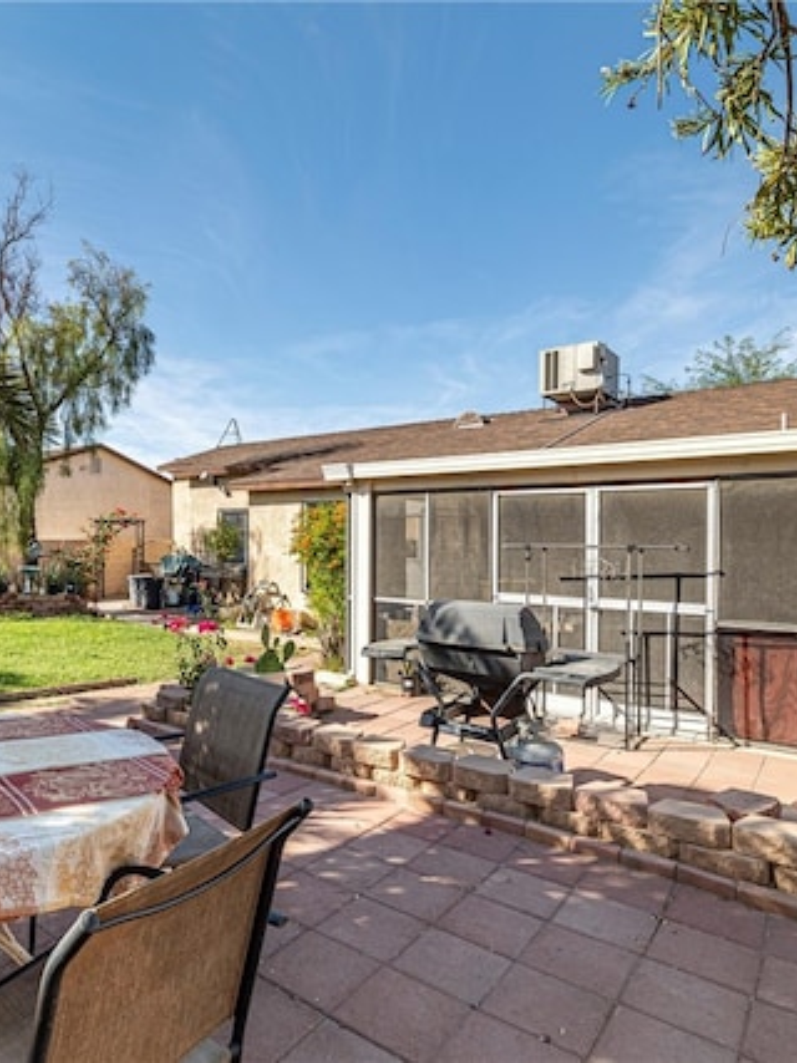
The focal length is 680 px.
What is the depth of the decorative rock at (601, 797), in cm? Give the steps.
Edges: (574, 794), (623, 794)
Real size ≈ 28.9 cm
Size in pixels = 623 - 574 = 49 px
Depth = focal length · real size / size in pixels = 680 · 28.9 / 49 = 401.1 cm
